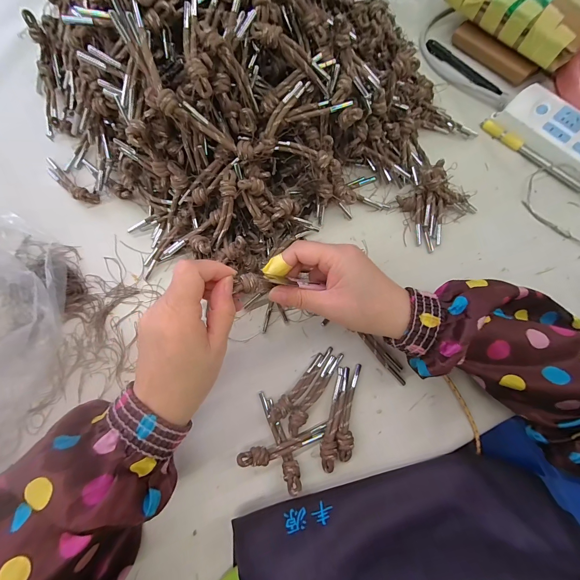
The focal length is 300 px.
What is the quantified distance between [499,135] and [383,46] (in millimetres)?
194

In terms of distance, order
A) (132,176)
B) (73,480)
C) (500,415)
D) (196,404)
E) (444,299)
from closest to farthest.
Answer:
(73,480)
(196,404)
(444,299)
(500,415)
(132,176)

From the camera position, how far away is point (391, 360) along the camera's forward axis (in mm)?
301

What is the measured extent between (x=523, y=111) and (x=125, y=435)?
55.5 centimetres

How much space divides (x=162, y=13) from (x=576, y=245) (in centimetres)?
47.7

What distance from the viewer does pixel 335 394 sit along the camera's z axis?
291 millimetres

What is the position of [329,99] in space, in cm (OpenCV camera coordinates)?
(4.0, -19.3, 30.4)

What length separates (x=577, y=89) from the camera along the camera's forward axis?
16.81 inches

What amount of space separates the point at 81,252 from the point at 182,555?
31.7 centimetres

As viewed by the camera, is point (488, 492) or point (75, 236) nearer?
point (488, 492)

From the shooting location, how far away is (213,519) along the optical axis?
10.34 inches

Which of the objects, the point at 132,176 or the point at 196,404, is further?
the point at 132,176

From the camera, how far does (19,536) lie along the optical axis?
19.4 centimetres

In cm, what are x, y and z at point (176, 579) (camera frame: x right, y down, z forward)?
(-9.5, 24.2, 25.0)

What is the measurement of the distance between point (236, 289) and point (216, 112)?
174mm

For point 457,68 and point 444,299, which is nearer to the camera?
point 444,299

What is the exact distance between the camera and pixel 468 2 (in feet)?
1.351

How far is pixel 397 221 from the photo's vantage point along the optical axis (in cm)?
36.2

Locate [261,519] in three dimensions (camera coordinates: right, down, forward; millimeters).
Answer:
(-23, 184, 240)

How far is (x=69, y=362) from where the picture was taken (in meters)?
0.301

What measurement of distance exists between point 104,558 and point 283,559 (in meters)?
0.141

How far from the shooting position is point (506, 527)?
0.218 metres

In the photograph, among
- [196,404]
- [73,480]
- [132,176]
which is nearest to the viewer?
[73,480]
